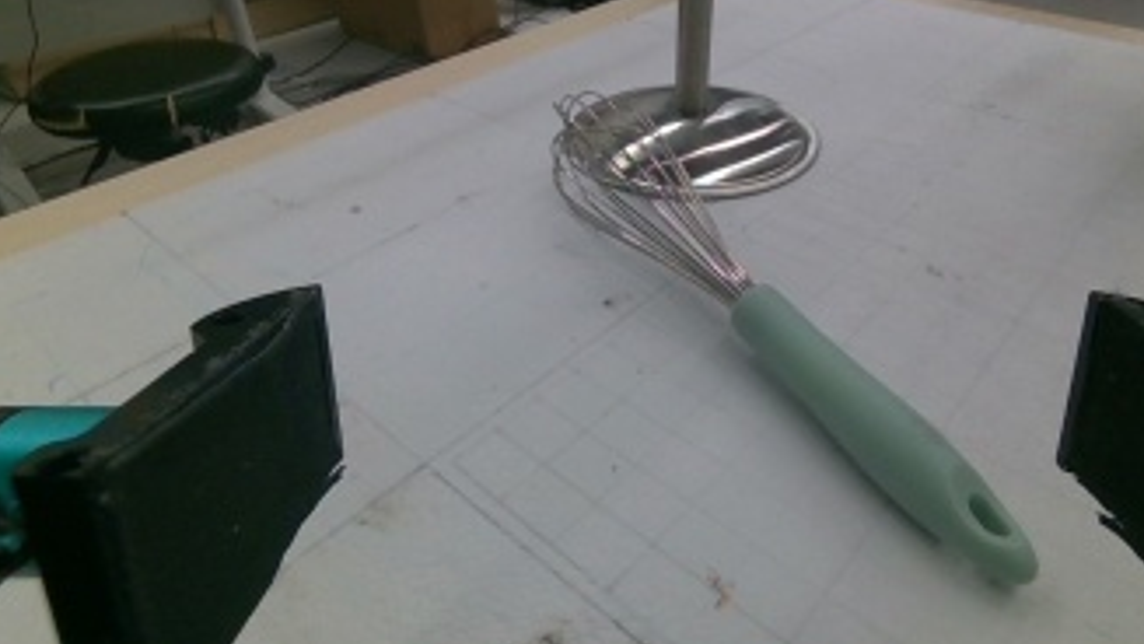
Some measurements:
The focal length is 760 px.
With fingers that open to 4 cm, is the mint-green handle narrow enough for the gripper to close around it?
[1] No [2] Yes
[2] Yes
If a person carried the whisk to the mint-green handle, would they be moving it farther from the camera or closer to the camera?
[1] farther [2] closer
[2] closer
Tell me whether the mint-green handle needs to go down or up in the image to reach the whisk.
[1] up [2] down
[1] up
From the camera's view, to reach the whisk, which way must the mint-green handle travel horizontally?
[1] left [2] right
[1] left
